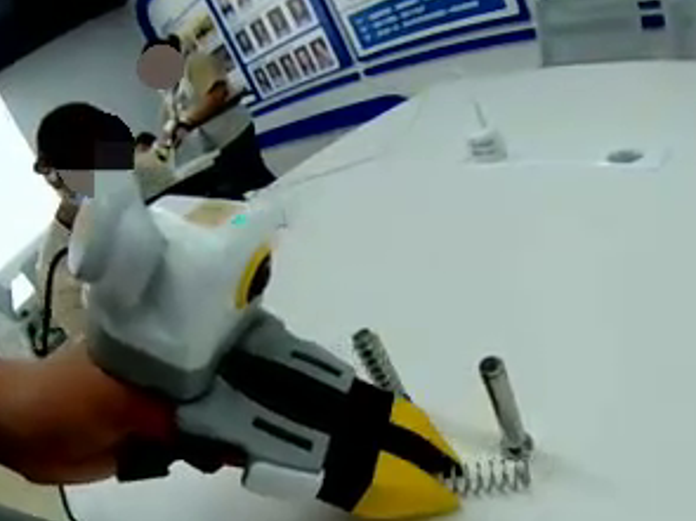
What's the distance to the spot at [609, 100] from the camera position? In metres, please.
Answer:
It's 0.67m away.
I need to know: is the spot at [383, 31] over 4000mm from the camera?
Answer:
no
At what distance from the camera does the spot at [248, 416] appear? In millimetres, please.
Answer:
Its depth is about 193mm.
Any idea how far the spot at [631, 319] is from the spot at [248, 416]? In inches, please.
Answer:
The distance is about 9in.
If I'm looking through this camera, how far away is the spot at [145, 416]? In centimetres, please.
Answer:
Somewhere near 18cm.
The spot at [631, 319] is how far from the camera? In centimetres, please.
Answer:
Maybe 27cm.
